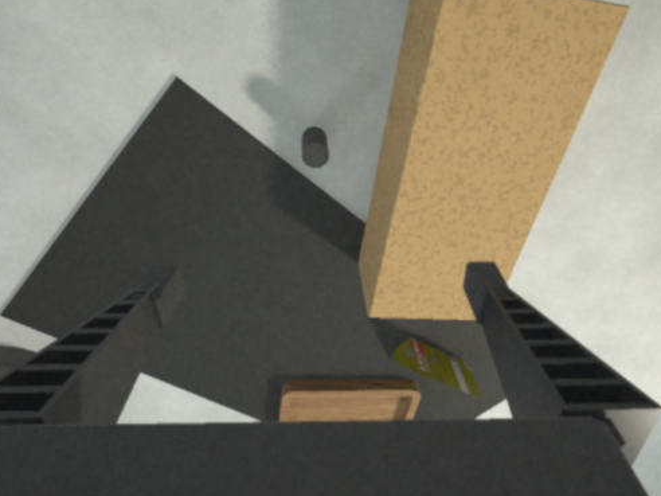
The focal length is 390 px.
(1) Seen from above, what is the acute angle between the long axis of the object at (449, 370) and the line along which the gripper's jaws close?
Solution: approx. 35°
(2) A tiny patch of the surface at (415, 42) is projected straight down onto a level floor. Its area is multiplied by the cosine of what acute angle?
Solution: approx. 90°
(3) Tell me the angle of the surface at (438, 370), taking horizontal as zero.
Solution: approx. 90°
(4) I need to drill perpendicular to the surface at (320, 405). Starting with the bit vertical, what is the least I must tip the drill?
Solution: approx. 0°
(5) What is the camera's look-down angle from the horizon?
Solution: approx. 53°
